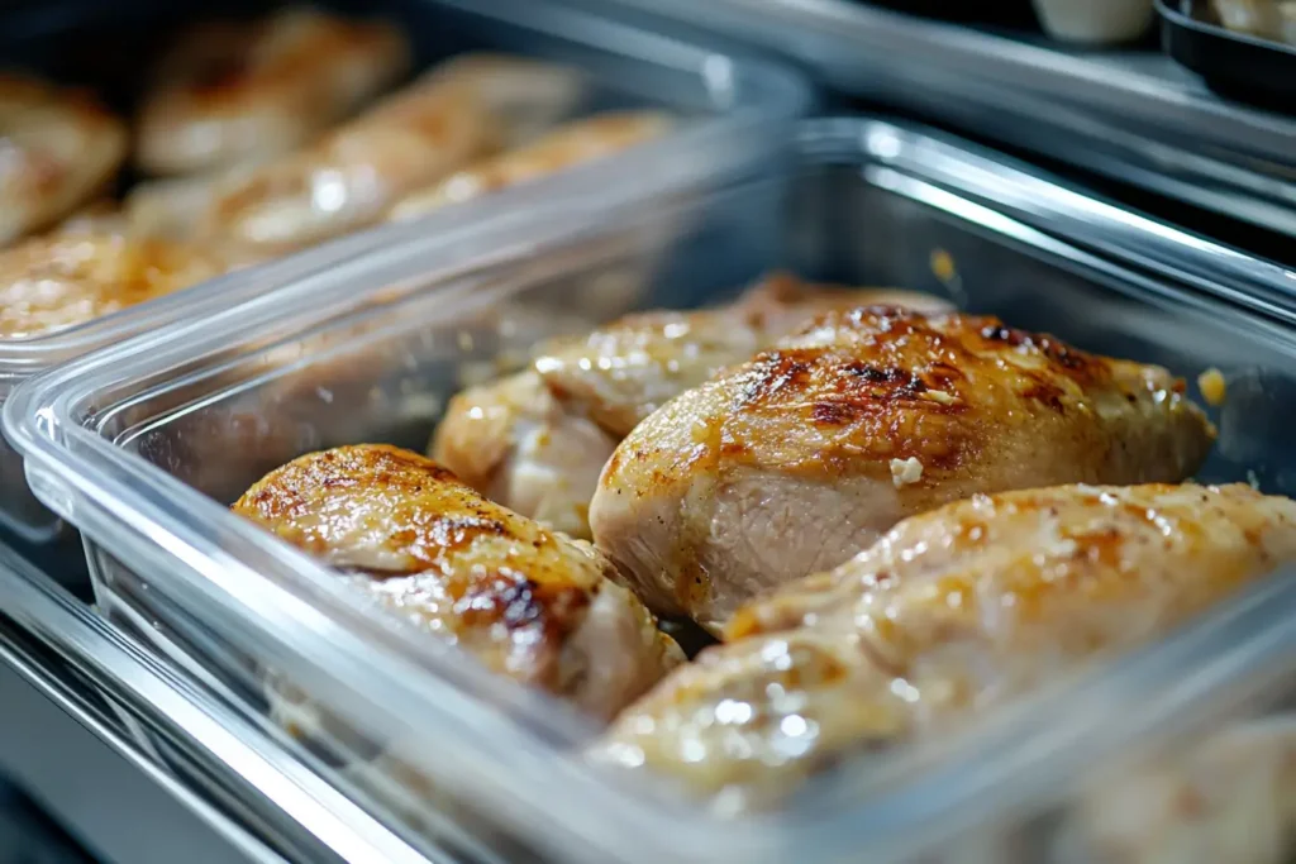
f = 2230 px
Camera-to-chicken breast at (870, 448) range? In centimeters, please. Reply in plain English.

Seen from the camera, the chicken breast at (870, 448) lies at a depth of 50.0 centimeters.

